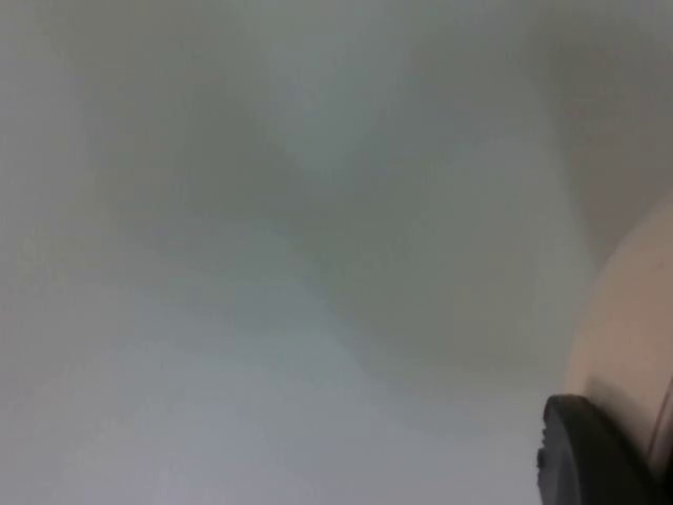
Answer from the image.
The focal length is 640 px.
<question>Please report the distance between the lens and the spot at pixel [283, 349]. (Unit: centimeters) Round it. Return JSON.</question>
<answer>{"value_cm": 23}</answer>
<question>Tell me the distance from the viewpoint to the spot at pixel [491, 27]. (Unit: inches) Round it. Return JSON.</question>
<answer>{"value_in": 8}</answer>
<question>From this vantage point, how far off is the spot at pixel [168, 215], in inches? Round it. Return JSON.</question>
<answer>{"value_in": 9}</answer>
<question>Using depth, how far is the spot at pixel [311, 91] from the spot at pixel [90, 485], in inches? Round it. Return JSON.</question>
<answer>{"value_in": 7}</answer>
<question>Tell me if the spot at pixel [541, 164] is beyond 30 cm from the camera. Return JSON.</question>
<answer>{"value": false}</answer>
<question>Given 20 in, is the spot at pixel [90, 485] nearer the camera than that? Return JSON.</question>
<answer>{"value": true}</answer>
